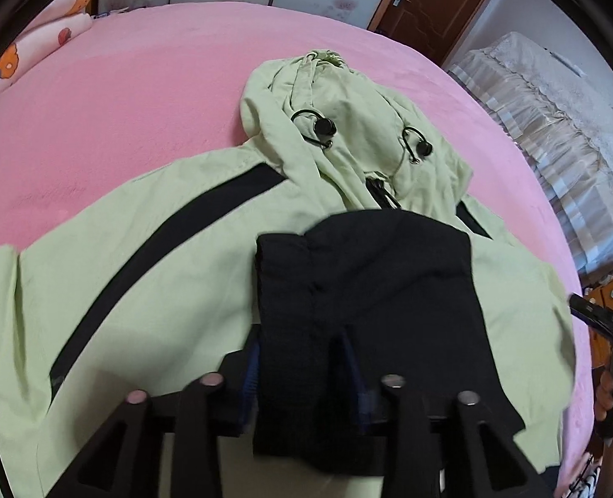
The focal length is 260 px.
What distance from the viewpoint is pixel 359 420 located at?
2.42 inches

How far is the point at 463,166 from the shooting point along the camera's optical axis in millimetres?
221

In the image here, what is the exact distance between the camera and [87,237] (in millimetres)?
107

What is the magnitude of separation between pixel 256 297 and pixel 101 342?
7.9cm

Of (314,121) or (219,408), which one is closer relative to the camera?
(219,408)

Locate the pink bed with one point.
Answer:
(113, 90)

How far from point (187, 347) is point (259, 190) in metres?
0.093

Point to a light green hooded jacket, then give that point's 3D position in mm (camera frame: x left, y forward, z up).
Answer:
(167, 277), at (62, 101, -12)

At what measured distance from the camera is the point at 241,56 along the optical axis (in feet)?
1.001

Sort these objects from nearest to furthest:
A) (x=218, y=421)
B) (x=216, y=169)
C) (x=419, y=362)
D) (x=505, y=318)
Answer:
1. (x=218, y=421)
2. (x=419, y=362)
3. (x=216, y=169)
4. (x=505, y=318)

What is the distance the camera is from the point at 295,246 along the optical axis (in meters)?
0.126

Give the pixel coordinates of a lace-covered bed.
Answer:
(549, 110)

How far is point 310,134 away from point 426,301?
144mm

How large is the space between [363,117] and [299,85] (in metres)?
0.072

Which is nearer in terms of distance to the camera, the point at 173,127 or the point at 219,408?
the point at 219,408

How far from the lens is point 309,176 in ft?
0.533

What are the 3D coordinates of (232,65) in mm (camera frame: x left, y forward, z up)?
(100, 277, 260)

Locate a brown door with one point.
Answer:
(432, 16)

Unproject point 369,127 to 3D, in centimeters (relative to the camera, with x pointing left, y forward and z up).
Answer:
(-5.6, 20.1, 10.8)

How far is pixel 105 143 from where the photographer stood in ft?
0.512

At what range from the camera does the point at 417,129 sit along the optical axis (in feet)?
0.741
